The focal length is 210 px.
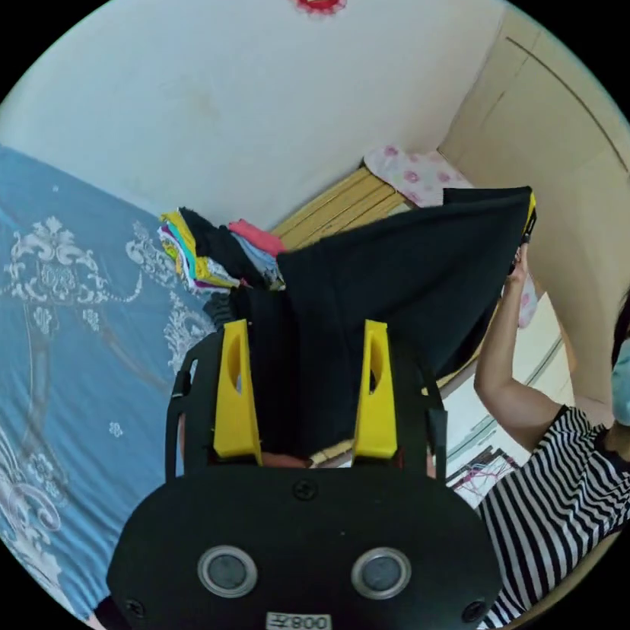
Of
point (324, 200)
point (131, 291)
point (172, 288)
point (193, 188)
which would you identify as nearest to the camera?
point (131, 291)

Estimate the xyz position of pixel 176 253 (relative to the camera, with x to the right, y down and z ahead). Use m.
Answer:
(-0.771, -0.355, 1.019)

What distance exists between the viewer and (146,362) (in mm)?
557

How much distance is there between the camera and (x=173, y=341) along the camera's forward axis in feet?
2.396

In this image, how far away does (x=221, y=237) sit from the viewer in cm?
129.0

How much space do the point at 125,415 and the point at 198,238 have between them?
0.944 metres

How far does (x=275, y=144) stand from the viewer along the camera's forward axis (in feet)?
4.343

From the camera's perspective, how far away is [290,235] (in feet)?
7.254

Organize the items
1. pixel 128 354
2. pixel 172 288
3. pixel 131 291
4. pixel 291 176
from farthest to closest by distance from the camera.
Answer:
pixel 291 176 → pixel 172 288 → pixel 131 291 → pixel 128 354

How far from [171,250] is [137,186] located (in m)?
0.510

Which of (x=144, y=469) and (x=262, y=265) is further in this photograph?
(x=262, y=265)

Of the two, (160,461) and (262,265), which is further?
(262,265)

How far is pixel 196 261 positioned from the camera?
0.986m

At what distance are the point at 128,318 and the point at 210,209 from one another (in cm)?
124.7

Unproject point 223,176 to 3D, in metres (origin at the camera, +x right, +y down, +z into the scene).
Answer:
(-0.651, -1.020, 1.287)

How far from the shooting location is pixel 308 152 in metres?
1.590

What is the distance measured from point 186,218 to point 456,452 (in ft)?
11.033

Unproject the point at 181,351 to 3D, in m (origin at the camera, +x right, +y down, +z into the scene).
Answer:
(-0.527, 0.140, 0.735)

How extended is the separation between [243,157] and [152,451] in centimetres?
173.0

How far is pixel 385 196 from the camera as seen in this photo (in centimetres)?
203.7

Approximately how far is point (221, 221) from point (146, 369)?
1.533 m

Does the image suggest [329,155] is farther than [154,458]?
Yes

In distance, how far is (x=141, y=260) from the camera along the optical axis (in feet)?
2.599
